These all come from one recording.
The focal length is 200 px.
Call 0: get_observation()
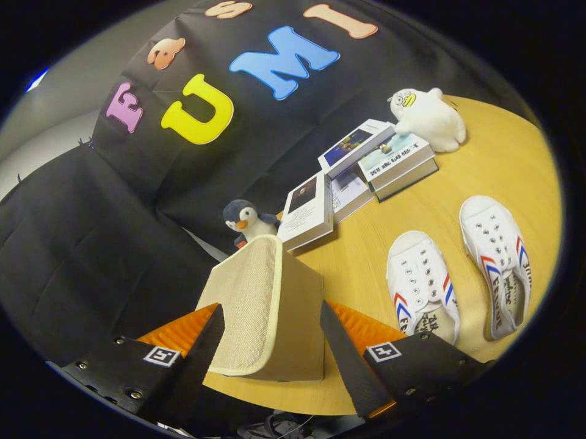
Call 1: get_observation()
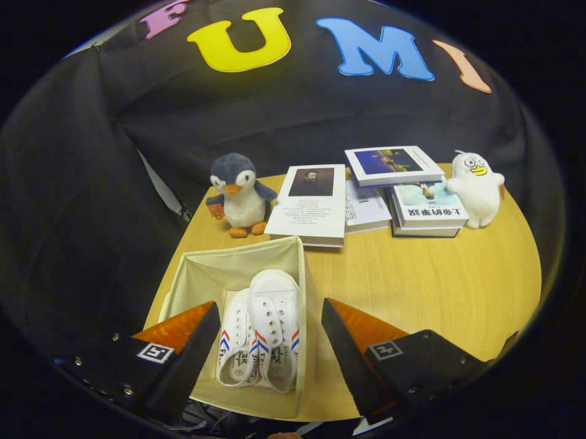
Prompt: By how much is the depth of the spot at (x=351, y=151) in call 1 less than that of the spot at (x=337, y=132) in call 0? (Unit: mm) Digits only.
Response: 186

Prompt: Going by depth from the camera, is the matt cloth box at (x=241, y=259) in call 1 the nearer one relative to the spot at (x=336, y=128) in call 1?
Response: yes

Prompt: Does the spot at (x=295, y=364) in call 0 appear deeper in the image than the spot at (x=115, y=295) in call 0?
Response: no

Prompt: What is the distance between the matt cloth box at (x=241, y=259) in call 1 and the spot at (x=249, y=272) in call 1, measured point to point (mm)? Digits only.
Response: 46

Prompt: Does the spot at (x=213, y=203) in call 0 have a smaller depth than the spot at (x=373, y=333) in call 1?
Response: no

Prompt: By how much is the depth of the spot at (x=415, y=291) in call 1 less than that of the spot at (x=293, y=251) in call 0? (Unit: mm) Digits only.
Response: 249

